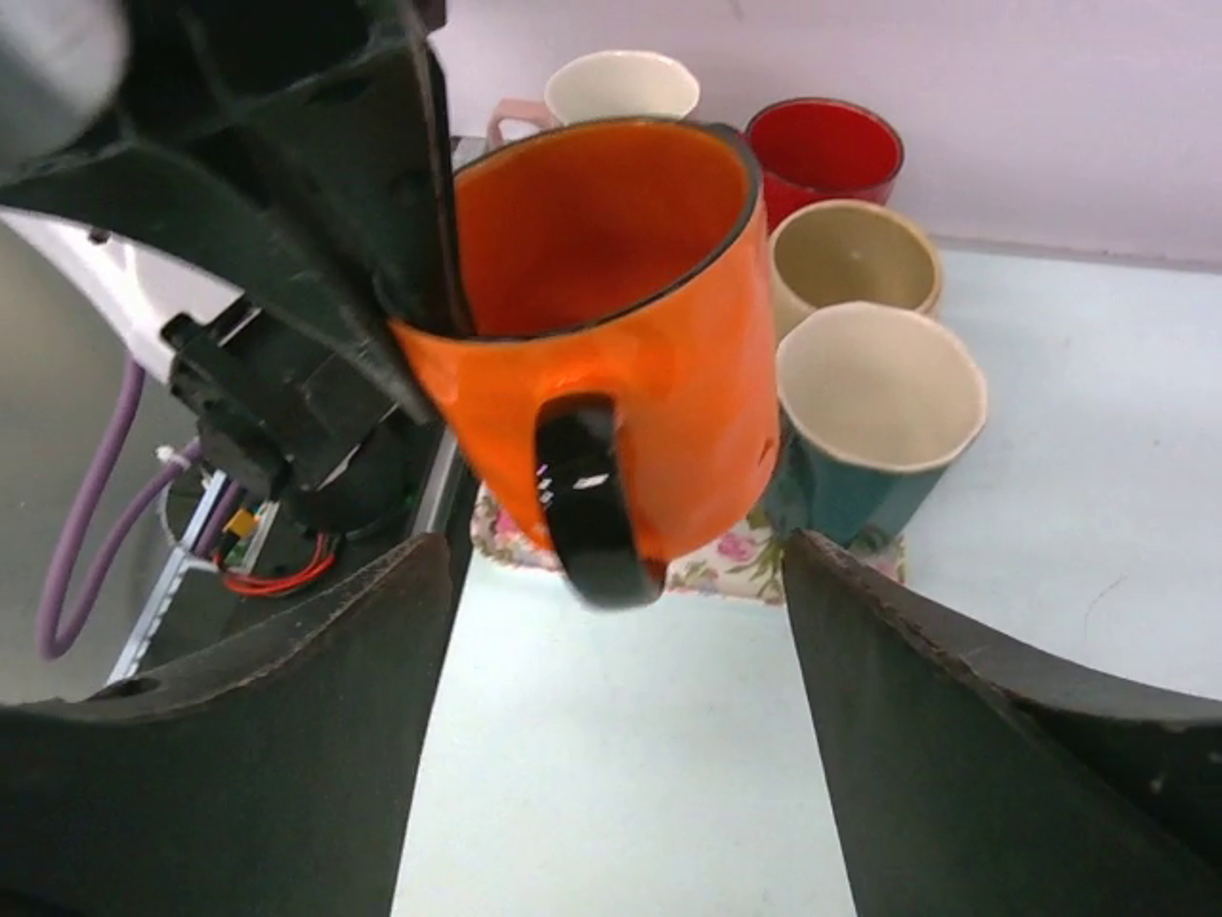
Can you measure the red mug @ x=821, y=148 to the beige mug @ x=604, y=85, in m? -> Straight line: 0.136 meters.
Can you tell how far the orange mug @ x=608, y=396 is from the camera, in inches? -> Depth: 5.5 inches.
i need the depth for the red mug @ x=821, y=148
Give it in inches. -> 17.7 inches.
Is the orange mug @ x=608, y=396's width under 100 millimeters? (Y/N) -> Y.
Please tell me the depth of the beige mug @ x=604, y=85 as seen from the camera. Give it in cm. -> 42.3 centimeters, roughly.
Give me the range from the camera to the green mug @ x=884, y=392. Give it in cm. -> That's 31.3 centimeters.
